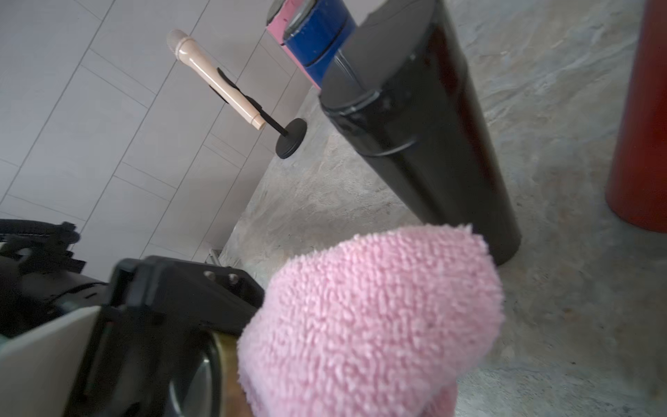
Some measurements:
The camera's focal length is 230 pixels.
From this vantage point, how far off is the spot at <589, 209>, in m? Roughly 0.205 m.
In the actual world, the spot at <104, 94> is how far from the spot at <589, 209>, in m? Roughly 0.857 m.
What distance separates the spot at <95, 26> from the camera, in m? Roughly 0.507 m.
Depth to the spot at <240, 276>, please. [m] Roughly 0.169 m.
Where along the depth axis is the spot at <278, 284>, counting from the camera, in m? Roughly 0.066 m.
Could you estimate how far the spot at <121, 226> is from the camera, in m? Roughly 0.631 m.
